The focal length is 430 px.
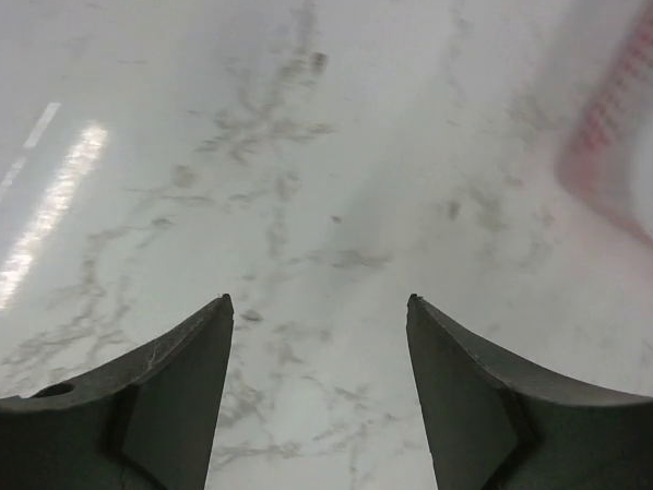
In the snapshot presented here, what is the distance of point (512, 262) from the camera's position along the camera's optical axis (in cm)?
30.2

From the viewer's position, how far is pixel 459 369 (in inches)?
3.68

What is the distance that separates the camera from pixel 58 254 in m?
0.245

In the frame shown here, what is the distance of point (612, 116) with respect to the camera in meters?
0.278

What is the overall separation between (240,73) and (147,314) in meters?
0.155

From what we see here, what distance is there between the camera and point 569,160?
300 mm

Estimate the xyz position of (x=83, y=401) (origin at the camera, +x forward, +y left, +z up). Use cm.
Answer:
(6.6, 3.8, -2.5)

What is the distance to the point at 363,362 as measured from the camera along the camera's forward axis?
11.40 inches

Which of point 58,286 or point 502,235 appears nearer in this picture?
point 58,286

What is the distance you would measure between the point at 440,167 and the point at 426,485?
231mm

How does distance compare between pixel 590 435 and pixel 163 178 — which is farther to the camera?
pixel 163 178

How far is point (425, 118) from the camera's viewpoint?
277mm

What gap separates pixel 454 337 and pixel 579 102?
0.883 ft

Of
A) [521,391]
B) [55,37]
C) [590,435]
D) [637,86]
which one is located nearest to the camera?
[590,435]

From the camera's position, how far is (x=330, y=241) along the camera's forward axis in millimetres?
275

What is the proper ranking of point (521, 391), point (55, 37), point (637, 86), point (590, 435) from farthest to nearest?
point (637, 86), point (55, 37), point (521, 391), point (590, 435)

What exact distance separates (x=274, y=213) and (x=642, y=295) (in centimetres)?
28.9

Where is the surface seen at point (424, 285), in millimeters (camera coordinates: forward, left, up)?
(291, -67, -28)

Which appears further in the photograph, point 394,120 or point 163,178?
point 394,120

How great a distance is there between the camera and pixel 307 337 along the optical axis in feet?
0.918

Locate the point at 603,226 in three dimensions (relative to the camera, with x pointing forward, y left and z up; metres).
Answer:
(0.312, -0.204, 0.014)

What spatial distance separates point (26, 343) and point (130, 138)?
0.445 feet

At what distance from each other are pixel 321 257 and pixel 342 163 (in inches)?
2.40
